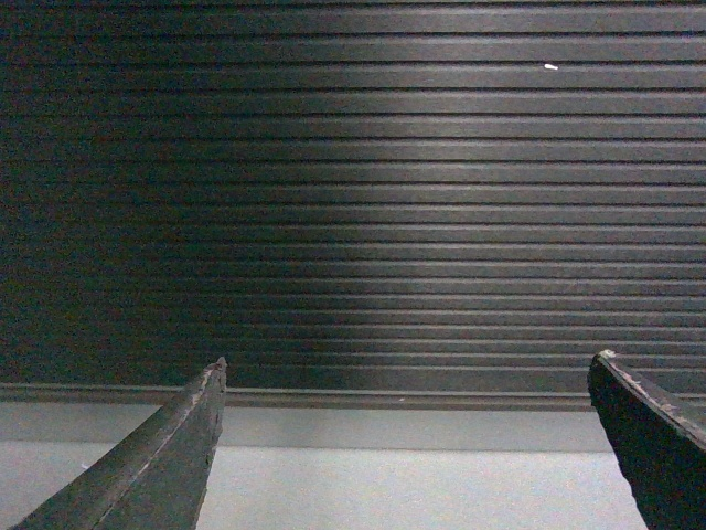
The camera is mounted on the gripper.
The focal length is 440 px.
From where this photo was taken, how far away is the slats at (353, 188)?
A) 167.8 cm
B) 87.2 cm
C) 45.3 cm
C)
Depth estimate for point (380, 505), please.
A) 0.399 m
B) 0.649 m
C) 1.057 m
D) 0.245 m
B)
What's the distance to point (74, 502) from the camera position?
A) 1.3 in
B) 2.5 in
B)
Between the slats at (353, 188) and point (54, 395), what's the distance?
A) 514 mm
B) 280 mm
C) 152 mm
A)
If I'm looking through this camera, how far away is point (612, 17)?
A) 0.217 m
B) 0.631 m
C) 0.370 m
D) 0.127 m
C)
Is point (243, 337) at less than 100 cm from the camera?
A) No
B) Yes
B)
